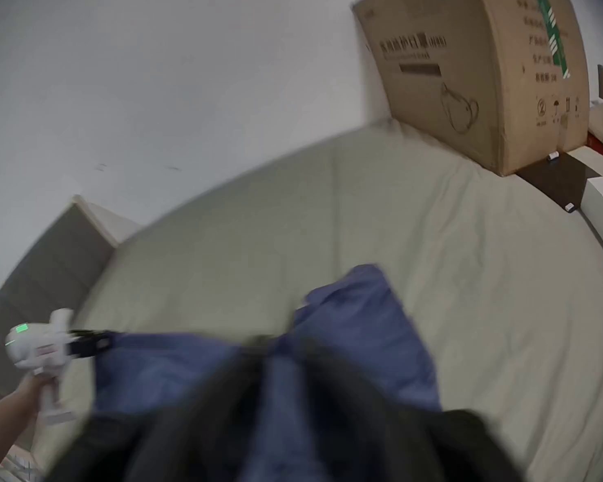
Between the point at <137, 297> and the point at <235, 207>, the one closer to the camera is the point at <137, 297>.
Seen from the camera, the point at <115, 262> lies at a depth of 84.4 cm.
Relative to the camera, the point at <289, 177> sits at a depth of 70.5 cm.
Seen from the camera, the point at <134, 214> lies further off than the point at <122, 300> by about 39.8 cm.
